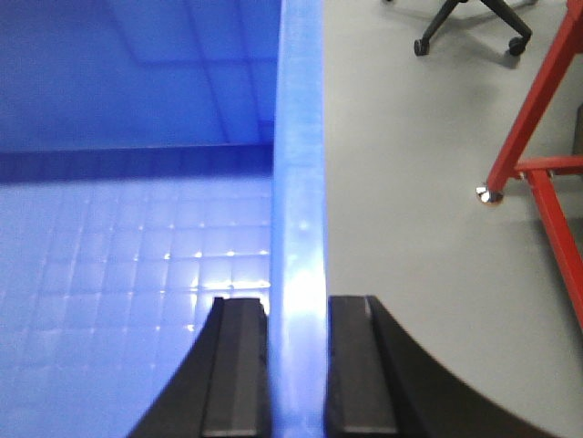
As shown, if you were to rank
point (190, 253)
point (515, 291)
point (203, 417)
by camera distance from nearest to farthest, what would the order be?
point (203, 417) → point (190, 253) → point (515, 291)

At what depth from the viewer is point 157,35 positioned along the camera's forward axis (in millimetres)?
255

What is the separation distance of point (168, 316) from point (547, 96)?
101.4 cm

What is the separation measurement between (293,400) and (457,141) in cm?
140.1

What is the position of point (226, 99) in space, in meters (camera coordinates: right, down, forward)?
(-0.042, -0.072, 0.303)

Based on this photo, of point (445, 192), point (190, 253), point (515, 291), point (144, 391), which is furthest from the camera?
point (445, 192)

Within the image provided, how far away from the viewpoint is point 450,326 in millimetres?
1029

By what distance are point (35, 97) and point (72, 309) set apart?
14.2 cm

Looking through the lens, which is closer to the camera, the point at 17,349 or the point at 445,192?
the point at 17,349

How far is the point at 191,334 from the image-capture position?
281 millimetres

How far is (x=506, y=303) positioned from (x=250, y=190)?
0.920 meters

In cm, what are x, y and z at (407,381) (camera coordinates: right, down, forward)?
(2.0, 2.9, 7.5)

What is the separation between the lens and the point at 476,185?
1281 mm

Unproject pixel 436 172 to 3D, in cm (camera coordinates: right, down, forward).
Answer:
(43.7, -9.5, 132.7)

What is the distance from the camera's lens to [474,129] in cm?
140.0

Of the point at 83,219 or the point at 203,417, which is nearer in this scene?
the point at 203,417

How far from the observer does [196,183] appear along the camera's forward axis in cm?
31.2

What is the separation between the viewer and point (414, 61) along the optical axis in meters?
1.582

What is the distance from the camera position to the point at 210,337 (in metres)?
0.094

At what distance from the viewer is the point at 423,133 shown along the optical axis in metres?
1.382

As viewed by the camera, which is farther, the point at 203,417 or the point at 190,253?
the point at 190,253

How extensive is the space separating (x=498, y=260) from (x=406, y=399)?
3.621 ft

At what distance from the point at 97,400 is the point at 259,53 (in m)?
0.221
